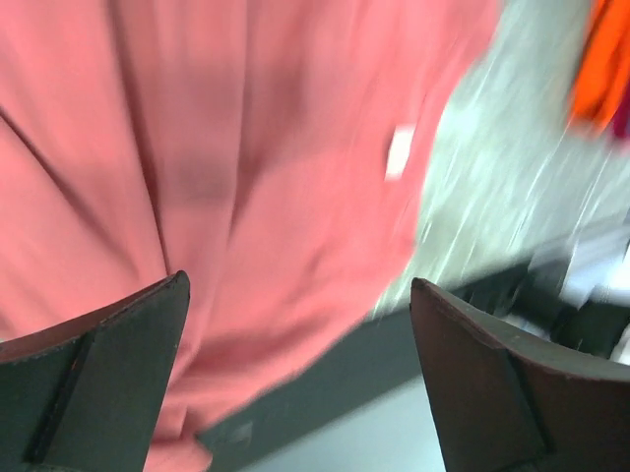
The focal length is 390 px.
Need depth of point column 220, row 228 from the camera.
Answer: 25.0 cm
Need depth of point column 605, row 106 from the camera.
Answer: 37.7 cm
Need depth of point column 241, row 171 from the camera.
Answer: 24.1 cm
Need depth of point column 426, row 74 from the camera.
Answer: 28.2 cm
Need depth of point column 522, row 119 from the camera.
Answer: 35.9 cm
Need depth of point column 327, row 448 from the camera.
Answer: 41.7 cm
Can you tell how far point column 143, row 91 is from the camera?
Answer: 19.7 cm
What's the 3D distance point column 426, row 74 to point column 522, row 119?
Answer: 13.6 cm
